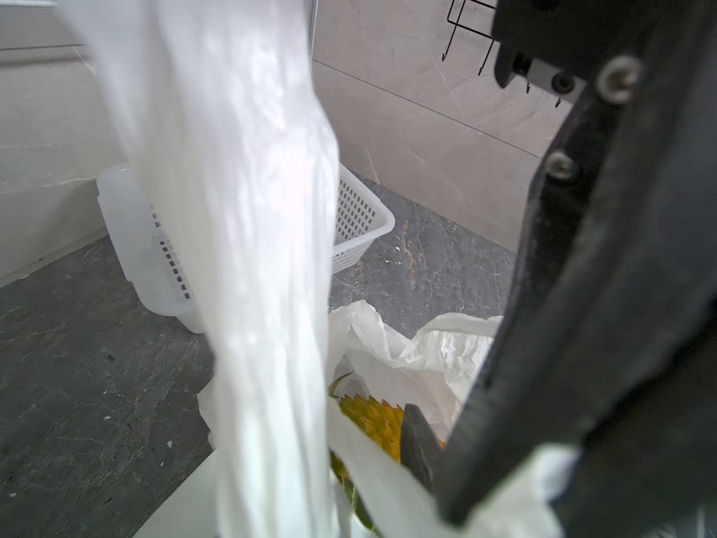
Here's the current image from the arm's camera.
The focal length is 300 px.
farthest of the spot at (153,376) and the spot at (353,447):
the spot at (153,376)
the spot at (103,402) to the spot at (381,218) dist:
39.8 centimeters
shallower of the spot at (381,218) and the spot at (465,297):
the spot at (381,218)
the spot at (103,402) depth estimate:
31.8 centimeters
the spot at (465,297) → the spot at (79,248) length:
61.5 centimeters
